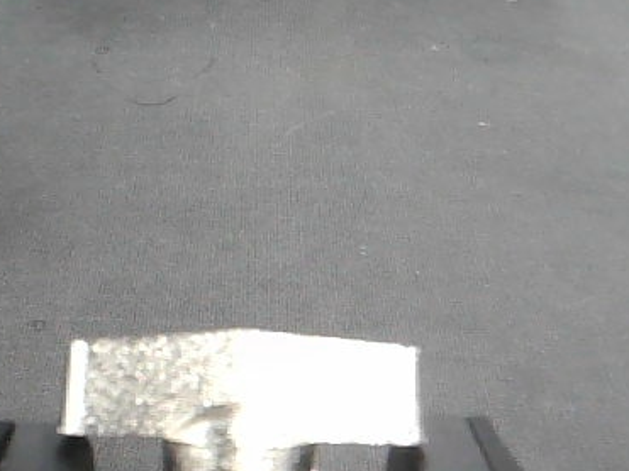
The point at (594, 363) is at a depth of 19 inches.
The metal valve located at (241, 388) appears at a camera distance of 4 inches.
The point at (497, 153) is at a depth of 24 inches.
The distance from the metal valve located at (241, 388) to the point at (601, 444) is 15 inches.
